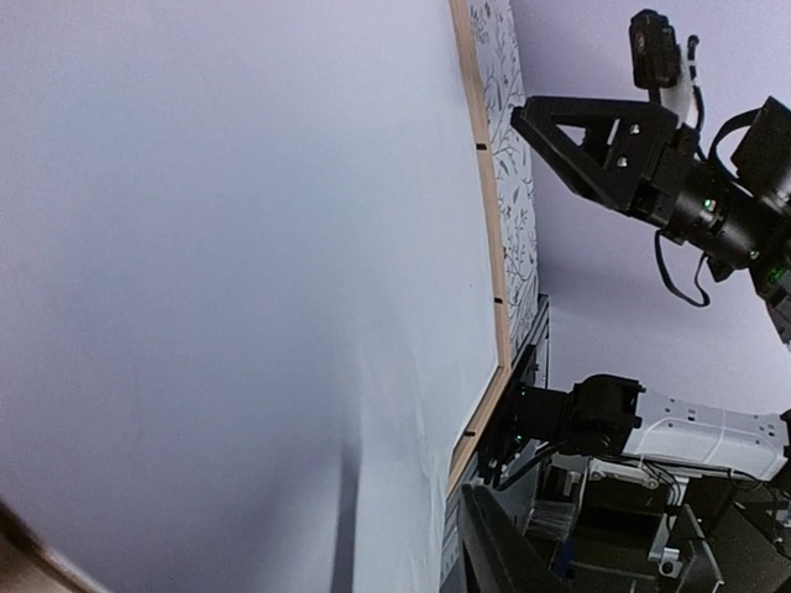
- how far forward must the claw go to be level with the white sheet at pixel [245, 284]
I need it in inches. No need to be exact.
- Around 2 in forward.
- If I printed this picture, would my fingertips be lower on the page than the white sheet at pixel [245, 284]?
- Yes.
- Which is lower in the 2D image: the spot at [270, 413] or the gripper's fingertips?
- The gripper's fingertips are lower in the 2D image.
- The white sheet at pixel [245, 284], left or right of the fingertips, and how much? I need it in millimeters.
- It comes to 47 mm to the left.
